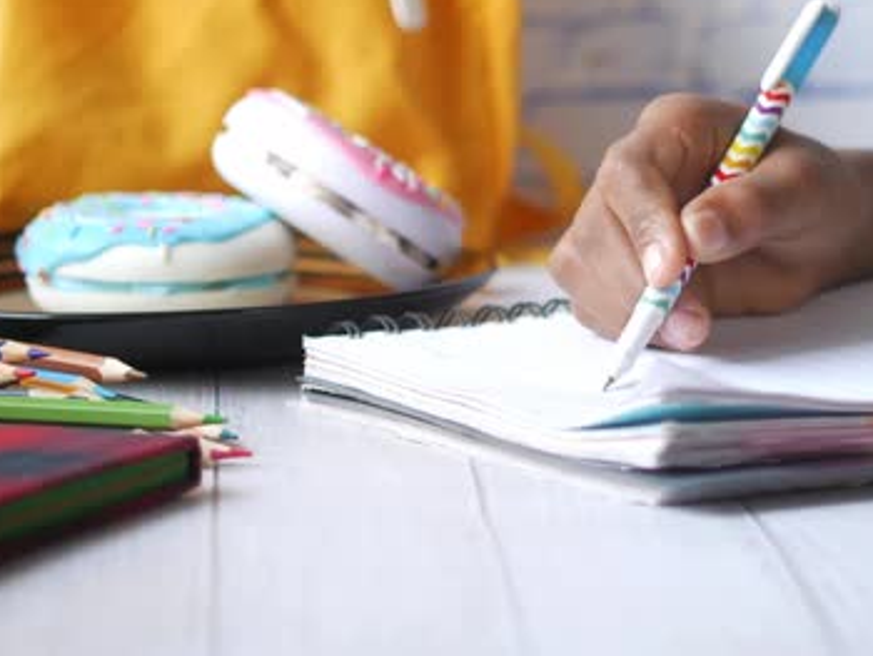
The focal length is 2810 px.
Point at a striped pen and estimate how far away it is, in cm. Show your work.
Position in the image: (739, 160)
Edge pixels: (609, 385), (829, 6)
Apparent span = √((829 - 609)² + (385 - 6)²) = 438 px
True span ≈ 11.5 cm
Depth = focal length × true span / apparent span = 2810 × 11.5 / 438 = 73.8 cm
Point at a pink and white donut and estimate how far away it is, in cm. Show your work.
Position in the image: (337, 188)
Edge pixels: (225, 118), (450, 260)
Apparent span = √((450 - 225)² + (260 - 118)²) = 266 px
True span ≈ 8.1 cm
Depth = focal length × true span / apparent span = 2810 × 8.1 / 266 = 85.6 cm
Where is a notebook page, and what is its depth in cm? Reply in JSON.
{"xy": [839, 352], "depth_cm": 76.1}
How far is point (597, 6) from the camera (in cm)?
118.2
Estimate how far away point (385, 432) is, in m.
0.755
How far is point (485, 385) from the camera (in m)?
0.723
